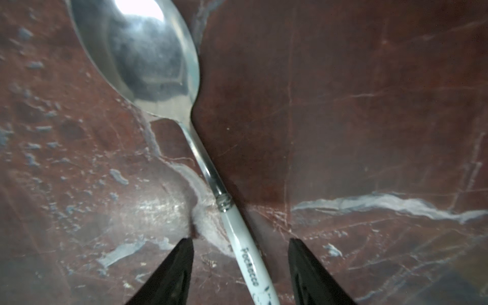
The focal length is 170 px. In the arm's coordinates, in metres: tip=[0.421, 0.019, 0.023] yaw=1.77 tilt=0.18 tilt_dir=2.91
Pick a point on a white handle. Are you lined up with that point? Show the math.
White handle: at (246, 249)
Where the gripper would land: (241, 247)
Offset right in the picture ≈ 0.003 m
Offset up in the picture ≈ 0.000 m
Picture right, in the arm's axes = (cos(yaw), sin(yaw)) = (cos(1.77), sin(1.77)) = (-0.198, 0.980)
Picture up, in the arm's axes = (-sin(yaw), cos(yaw)) = (-0.980, -0.198)
Move = offset right × picture right + offset up × picture up = 0.003 × (-0.198, 0.980) + 0.000 × (-0.980, -0.198) = (-0.001, 0.003) m
New position = tip + move = (0.421, 0.019) + (-0.001, 0.003) = (0.420, 0.022) m
Length of the move = √((-0.001)² + 0.003²) = 0.003 m
Lined up (within 0.02 m)? 0.003 < 0.02, so yes
